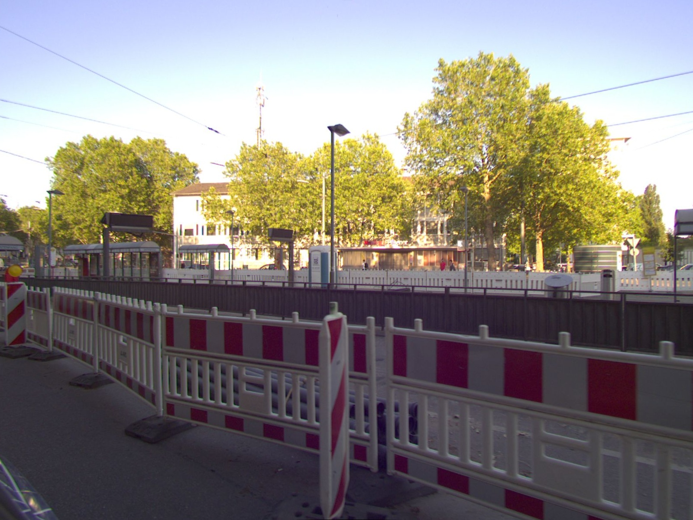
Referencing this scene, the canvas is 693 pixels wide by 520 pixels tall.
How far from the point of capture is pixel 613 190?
3936 centimetres

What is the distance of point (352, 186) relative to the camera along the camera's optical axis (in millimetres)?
50084

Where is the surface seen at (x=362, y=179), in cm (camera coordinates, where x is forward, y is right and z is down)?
(5022, 188, -905)

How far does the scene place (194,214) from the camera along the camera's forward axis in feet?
222

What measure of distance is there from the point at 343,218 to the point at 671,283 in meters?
39.5

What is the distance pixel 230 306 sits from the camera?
11.7m

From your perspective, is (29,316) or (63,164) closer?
(29,316)

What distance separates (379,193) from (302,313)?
4293 centimetres

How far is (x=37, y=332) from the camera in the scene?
24.2 ft

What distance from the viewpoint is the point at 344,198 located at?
168 ft

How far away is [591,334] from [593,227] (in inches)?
1372

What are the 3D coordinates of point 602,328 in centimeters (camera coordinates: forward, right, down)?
(669, 398, 103)

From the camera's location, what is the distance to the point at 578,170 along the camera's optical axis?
1334 inches

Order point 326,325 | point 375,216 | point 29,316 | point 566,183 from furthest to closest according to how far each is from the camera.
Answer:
point 375,216, point 566,183, point 326,325, point 29,316

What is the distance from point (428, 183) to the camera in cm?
3731

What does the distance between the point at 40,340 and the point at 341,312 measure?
548 cm

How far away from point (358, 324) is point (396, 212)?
5366 cm

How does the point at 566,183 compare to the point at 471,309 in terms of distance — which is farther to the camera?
the point at 566,183

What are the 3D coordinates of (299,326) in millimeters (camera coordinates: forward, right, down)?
(9849, -1059, 1466)

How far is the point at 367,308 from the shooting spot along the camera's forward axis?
917 centimetres

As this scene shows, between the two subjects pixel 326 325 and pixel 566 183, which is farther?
pixel 566 183

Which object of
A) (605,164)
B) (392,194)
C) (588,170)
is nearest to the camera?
(588,170)

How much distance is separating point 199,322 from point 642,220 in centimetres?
7038
